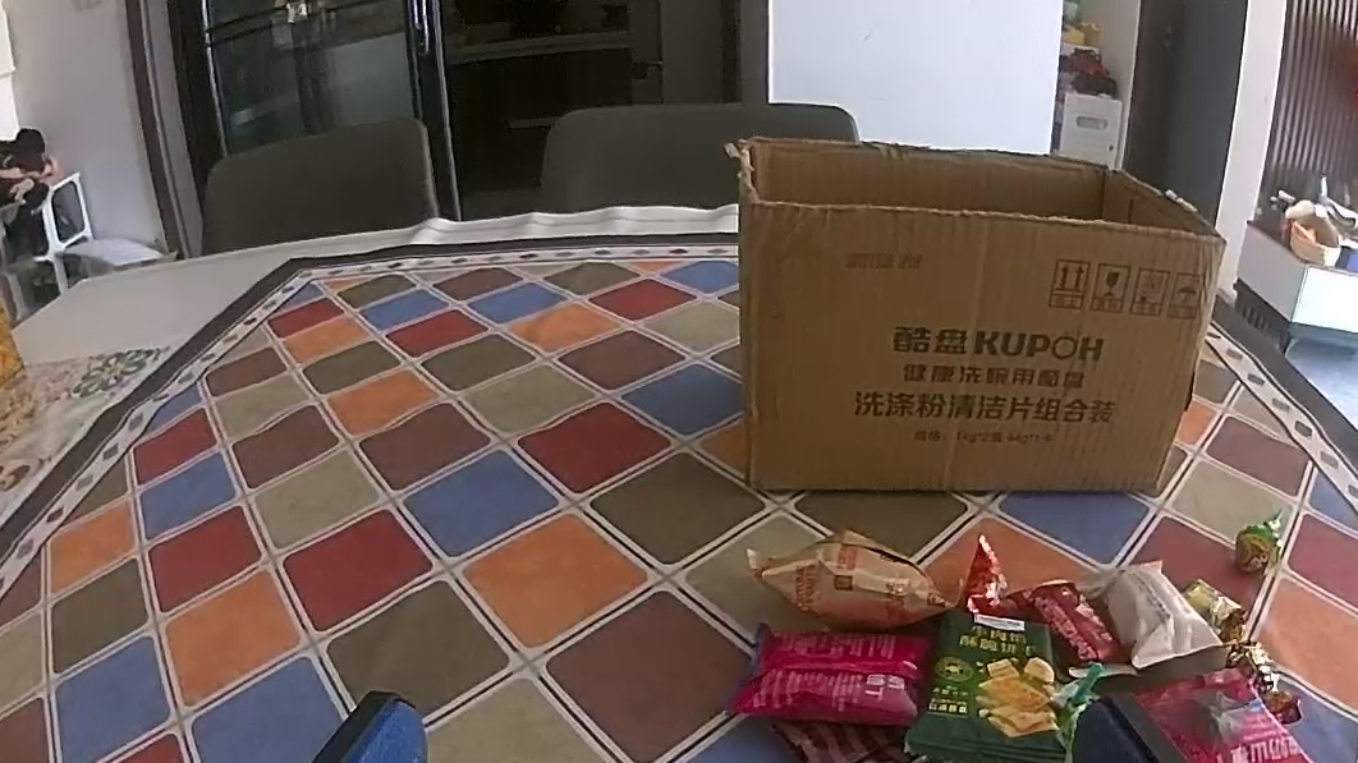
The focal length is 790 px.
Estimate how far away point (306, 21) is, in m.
1.373
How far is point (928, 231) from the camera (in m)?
0.311
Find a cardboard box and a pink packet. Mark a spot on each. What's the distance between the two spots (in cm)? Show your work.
Cardboard box: at (946, 318), depth ≈ 33.4 cm
Pink packet: at (861, 653), depth ≈ 28.1 cm
Difference in the image plane ≈ 14.2 cm
Depth difference = 33.4 − 28.1 = 5.3 cm
Total distance = √(difference in the image plane² + depth difference²) = √(14.2² + 5.3²) = 15.2 cm
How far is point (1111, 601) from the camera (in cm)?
30.1
